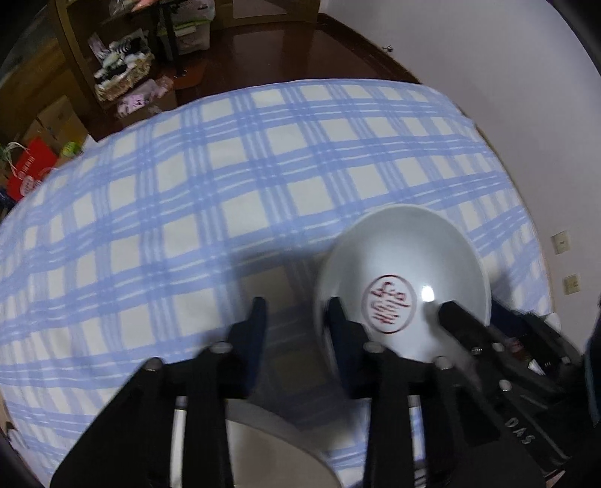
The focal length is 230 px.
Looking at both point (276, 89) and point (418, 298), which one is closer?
point (418, 298)

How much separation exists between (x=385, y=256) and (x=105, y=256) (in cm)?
20.8

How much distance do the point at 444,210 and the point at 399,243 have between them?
8.2 centimetres

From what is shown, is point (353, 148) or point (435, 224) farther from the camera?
point (353, 148)

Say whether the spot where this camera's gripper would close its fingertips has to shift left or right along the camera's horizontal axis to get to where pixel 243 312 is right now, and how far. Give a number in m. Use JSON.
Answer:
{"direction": "left", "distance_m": 0.034}

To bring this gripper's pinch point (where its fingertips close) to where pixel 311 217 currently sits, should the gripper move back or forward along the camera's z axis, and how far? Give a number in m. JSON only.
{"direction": "forward", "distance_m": 0.031}

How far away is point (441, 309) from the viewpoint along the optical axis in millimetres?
116

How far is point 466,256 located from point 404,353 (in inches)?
3.07

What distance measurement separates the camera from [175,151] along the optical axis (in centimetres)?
16.5

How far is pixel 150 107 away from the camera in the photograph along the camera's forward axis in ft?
2.035

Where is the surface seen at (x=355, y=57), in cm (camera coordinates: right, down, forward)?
(36.5, -117.8, 107.0)

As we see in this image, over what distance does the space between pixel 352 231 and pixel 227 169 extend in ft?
0.354

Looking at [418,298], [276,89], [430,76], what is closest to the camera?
[418,298]

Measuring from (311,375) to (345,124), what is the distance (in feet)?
0.674

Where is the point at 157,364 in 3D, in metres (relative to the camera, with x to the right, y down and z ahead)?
(-0.050, 0.043, 0.064)

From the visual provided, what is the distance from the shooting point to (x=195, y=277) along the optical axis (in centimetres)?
14.4

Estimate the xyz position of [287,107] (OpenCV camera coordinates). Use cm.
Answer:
(-0.9, -12.6, 18.8)

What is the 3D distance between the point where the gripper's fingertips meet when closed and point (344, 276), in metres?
0.032

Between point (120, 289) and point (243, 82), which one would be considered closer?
point (120, 289)

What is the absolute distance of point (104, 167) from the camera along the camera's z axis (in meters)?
0.154

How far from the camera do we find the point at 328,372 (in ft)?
0.430

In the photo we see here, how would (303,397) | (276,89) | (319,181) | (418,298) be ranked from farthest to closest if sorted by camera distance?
(276,89)
(319,181)
(418,298)
(303,397)

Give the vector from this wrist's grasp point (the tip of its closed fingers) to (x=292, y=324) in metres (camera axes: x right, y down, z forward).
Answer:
(-0.003, 0.016, 0.011)

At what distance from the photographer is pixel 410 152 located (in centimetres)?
19.1

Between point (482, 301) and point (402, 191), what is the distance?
10.9 centimetres

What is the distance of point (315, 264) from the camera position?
6.05 inches

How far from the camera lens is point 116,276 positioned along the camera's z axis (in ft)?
0.437
